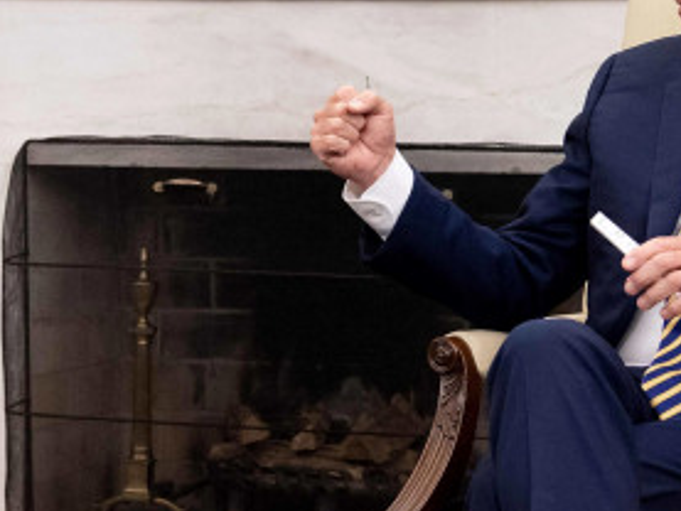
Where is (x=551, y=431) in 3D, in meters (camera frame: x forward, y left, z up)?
(1.98, -0.23, -0.19)

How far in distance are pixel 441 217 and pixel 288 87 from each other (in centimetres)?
179

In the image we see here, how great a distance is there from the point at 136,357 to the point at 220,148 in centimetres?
54

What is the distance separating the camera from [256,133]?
4.17 m

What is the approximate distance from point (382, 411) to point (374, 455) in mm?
114

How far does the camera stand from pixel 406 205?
2368 millimetres

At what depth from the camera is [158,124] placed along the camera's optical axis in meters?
4.18

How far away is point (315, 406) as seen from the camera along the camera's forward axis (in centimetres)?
421

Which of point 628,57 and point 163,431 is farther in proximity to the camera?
point 163,431

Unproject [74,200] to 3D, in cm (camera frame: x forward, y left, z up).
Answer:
(425, 63, 13)

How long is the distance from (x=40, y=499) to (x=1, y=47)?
1069 millimetres

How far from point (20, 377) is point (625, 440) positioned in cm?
235

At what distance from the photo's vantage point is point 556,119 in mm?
4062

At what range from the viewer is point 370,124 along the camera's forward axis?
2.33 meters

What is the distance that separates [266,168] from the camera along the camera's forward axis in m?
4.03

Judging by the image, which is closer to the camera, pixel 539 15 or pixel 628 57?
pixel 628 57

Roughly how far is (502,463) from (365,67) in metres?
2.19

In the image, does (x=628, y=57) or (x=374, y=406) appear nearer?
(x=628, y=57)

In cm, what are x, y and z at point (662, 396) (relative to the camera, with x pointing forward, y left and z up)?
(229, -40, -18)

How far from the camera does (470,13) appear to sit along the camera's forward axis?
4.06m

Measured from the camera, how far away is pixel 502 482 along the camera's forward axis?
6.61ft
